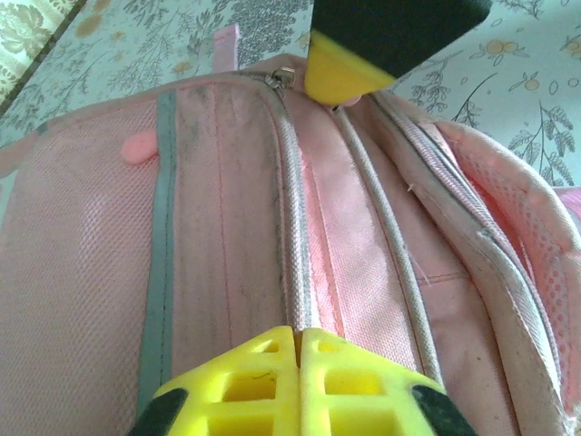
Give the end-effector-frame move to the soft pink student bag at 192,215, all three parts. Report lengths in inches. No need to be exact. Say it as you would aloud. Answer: Two inches left; one inch up; two inches forward.
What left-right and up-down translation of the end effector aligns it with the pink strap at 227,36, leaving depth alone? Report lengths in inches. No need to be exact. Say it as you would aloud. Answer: Three inches left; three inches up.
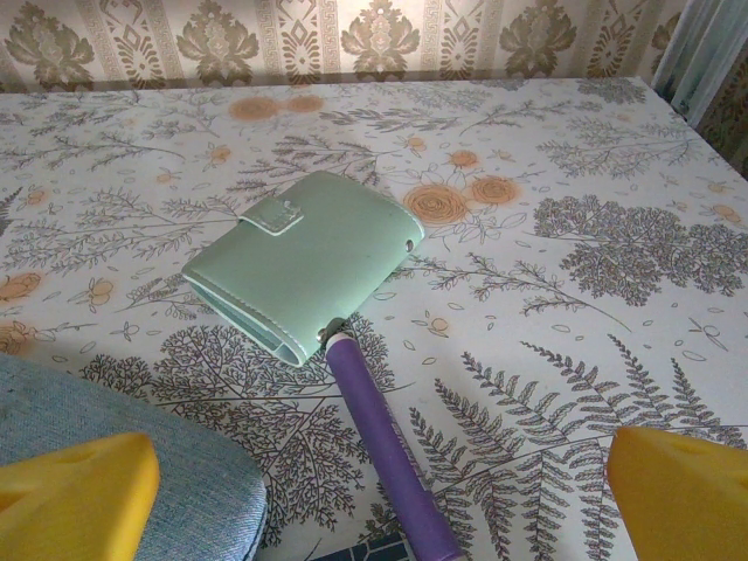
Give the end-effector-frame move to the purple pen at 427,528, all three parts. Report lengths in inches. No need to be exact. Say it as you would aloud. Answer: One inch right; three inches down; one inch forward.
